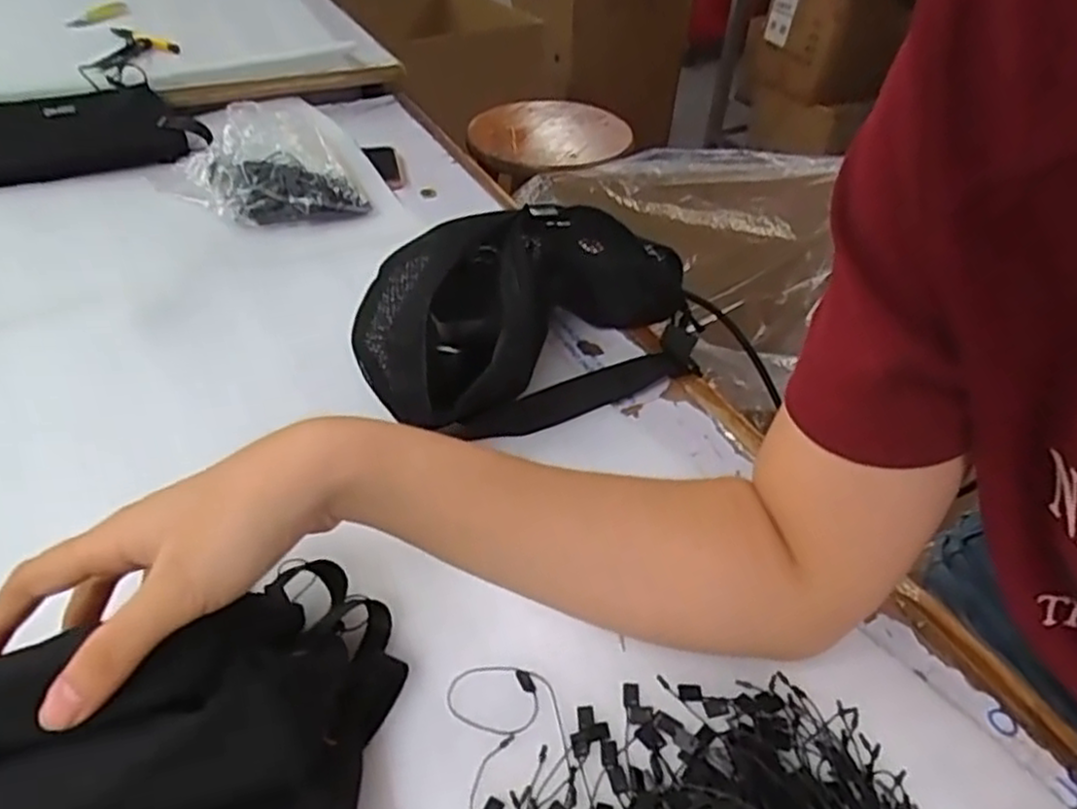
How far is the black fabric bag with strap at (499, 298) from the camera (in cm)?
48.7
